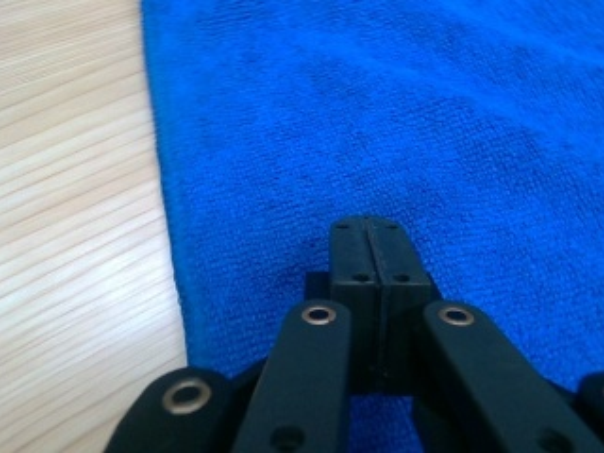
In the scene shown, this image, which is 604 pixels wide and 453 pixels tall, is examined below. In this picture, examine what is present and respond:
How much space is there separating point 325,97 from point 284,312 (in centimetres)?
8.4

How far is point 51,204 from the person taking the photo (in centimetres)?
13.8

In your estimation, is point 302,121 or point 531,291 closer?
point 531,291

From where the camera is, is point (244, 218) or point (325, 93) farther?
point (325, 93)

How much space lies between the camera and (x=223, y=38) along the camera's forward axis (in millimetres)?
165

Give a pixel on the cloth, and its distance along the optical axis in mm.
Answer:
(489, 121), 144 mm

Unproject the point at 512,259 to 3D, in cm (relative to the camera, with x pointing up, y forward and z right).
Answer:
(-1.0, 12.3, 6.5)

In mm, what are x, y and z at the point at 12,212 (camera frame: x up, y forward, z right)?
(5, 138, -94)

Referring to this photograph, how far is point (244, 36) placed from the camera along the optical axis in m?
0.17

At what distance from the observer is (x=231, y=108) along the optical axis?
14.4 cm

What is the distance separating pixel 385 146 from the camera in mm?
140

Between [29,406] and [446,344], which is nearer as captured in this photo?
[446,344]

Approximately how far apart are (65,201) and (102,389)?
6.4 cm

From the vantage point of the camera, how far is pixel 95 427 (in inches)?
4.30

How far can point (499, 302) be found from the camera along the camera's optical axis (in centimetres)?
11.4

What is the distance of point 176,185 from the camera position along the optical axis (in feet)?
0.41

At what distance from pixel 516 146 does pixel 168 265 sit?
0.12m

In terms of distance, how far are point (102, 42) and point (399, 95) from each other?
12.3 cm
